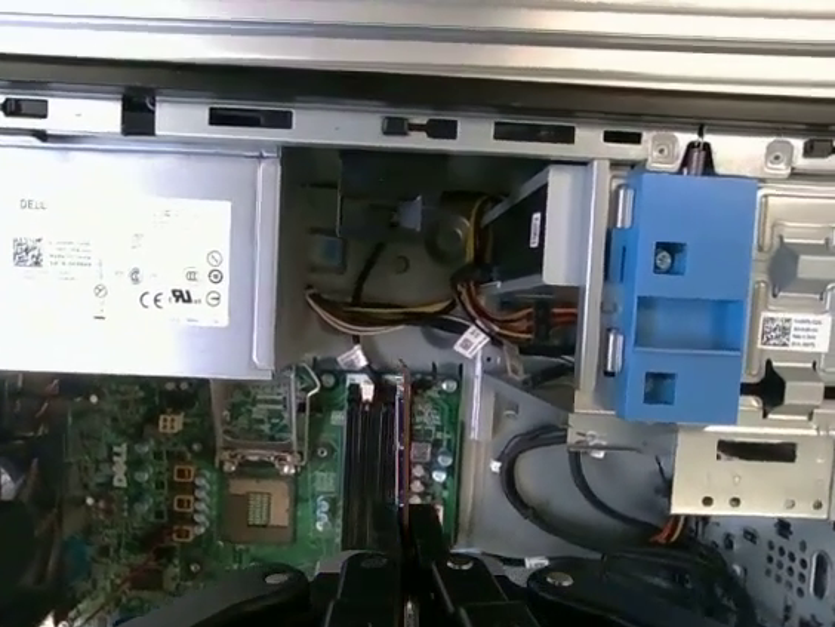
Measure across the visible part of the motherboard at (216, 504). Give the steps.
Actual span ≈ 22.6 cm
Edges: (81, 512), (457, 490)
Apparent span = √((457 - 81)² + (512 - 490)²) = 377 px
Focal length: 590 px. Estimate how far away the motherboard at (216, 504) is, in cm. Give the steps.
Depth = focal length · actual span / apparent span = 590 · 22.6 / 377 = 35.4 cm
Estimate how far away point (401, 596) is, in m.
0.11
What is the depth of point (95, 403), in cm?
34.5
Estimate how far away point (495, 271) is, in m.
0.27
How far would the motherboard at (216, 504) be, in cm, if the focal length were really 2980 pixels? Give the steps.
Depth = focal length · actual span / apparent span = 2980 · 22.6 / 377 = 178.6 cm
